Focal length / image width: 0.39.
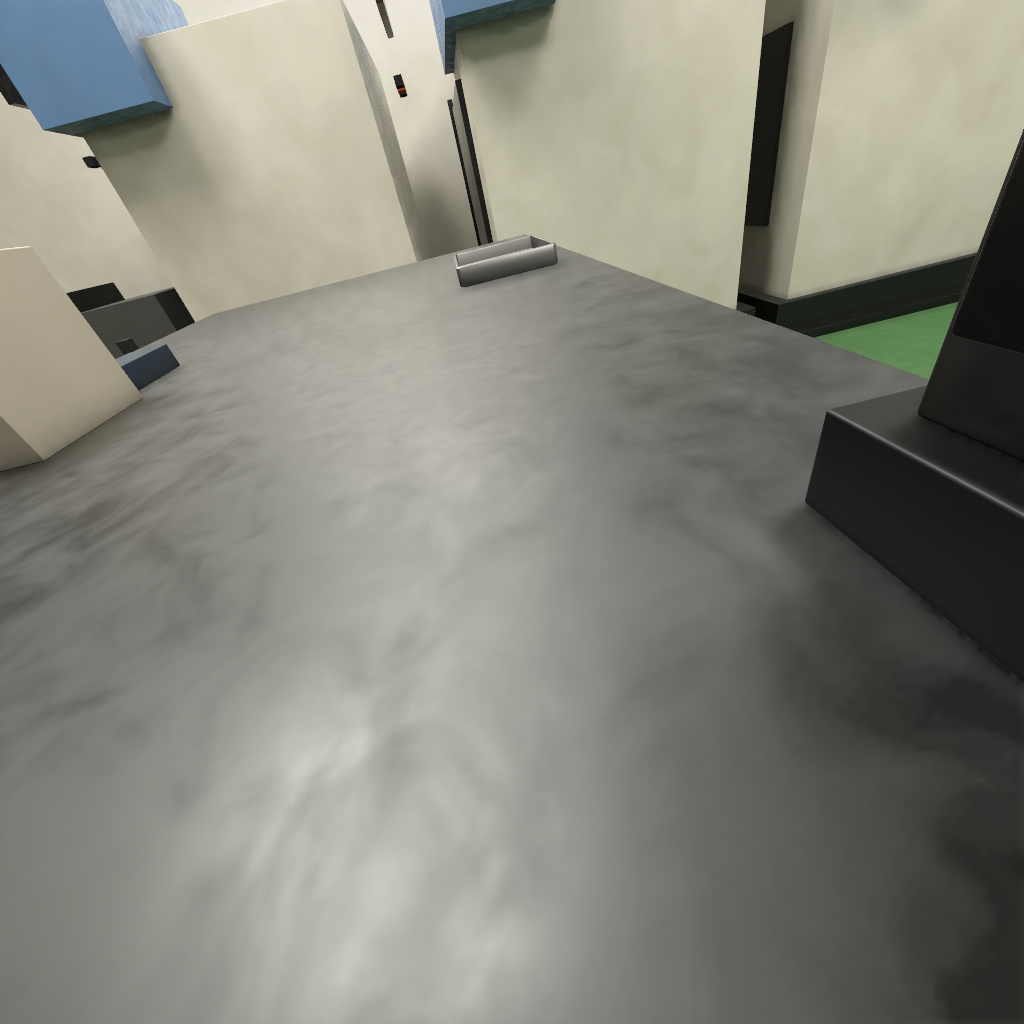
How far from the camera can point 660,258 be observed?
90.34 inches

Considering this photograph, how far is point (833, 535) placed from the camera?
7.58 inches

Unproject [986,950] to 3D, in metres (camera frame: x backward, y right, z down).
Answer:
(-0.094, 0.102, 0.095)

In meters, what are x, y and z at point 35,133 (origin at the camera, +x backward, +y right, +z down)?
(-3.043, -3.345, -2.657)

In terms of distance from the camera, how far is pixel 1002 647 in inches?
5.30

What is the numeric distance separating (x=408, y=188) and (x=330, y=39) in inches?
44.80

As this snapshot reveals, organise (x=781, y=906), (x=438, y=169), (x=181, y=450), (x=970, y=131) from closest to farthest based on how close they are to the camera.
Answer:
1. (x=781, y=906)
2. (x=181, y=450)
3. (x=970, y=131)
4. (x=438, y=169)

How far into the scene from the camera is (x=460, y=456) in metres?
0.324

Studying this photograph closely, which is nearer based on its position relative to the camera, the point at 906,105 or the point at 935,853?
the point at 935,853

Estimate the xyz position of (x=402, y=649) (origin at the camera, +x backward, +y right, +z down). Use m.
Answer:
(-0.191, -0.048, 0.061)

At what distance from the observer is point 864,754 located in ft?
0.413

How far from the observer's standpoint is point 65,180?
319.9 centimetres

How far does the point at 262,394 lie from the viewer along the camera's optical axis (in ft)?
1.908

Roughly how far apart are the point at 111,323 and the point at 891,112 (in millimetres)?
4051

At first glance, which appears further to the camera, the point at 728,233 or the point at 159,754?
the point at 728,233

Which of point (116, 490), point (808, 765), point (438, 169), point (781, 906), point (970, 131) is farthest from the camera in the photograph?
point (438, 169)

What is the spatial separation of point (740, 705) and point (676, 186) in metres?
2.680

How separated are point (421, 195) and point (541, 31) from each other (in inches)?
80.47

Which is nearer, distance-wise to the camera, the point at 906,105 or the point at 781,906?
the point at 781,906

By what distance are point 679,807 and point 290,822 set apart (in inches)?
4.89

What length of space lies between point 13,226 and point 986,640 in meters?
5.536

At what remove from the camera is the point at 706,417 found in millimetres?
296

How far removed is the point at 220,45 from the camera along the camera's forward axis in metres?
1.704
